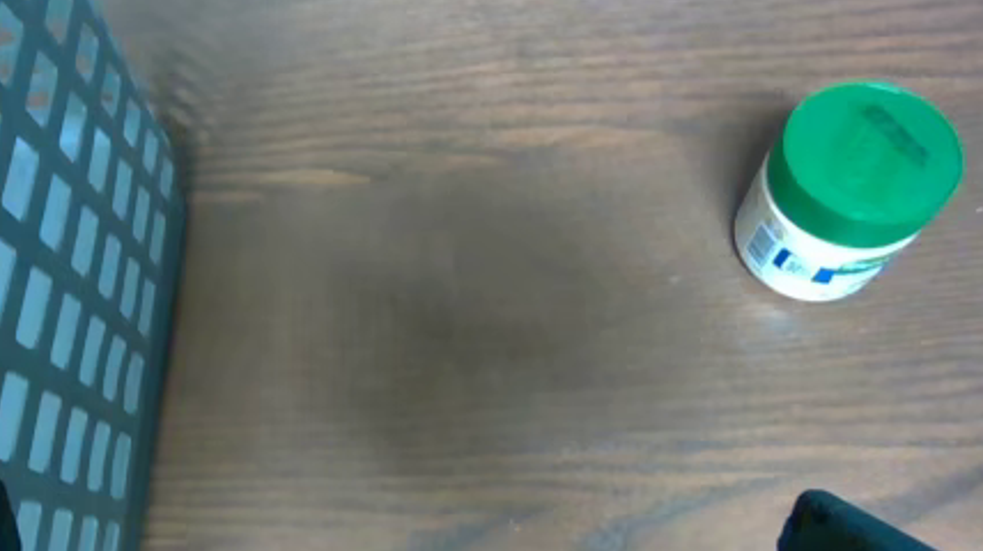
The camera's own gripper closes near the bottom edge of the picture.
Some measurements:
Relative to my gripper, is the jar on the left or the right?
Aligning the TCP with the jar requires a shift to the right.
Would the hand remain short of the jar following a 10 cm forward move along its axis? True or false?
True
